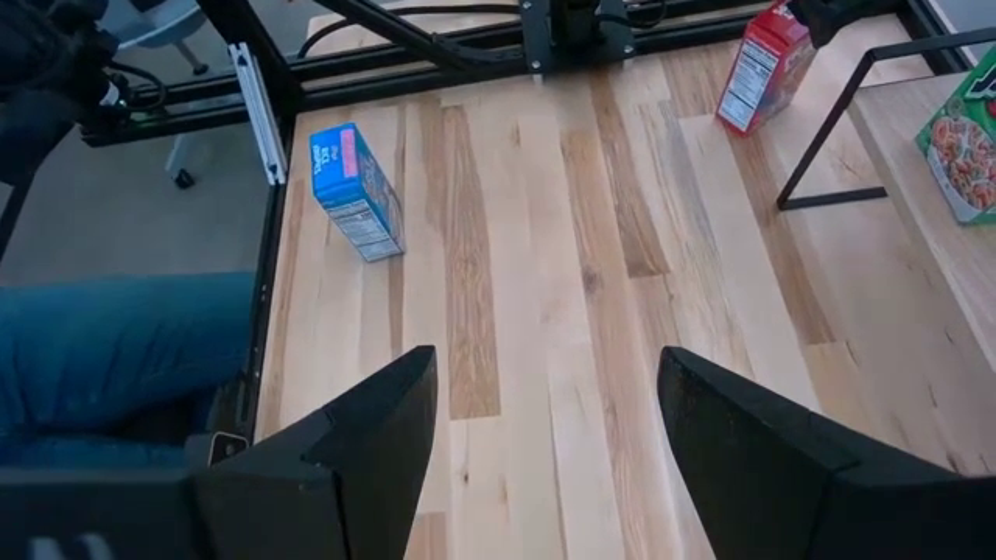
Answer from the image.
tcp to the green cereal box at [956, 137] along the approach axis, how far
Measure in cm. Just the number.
21.9
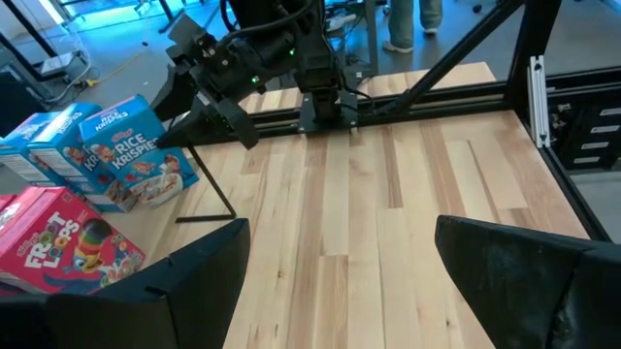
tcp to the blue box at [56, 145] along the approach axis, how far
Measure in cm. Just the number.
21.4
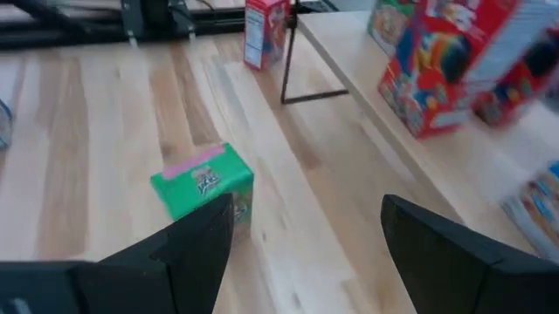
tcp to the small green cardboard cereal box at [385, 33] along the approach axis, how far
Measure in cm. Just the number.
26.2
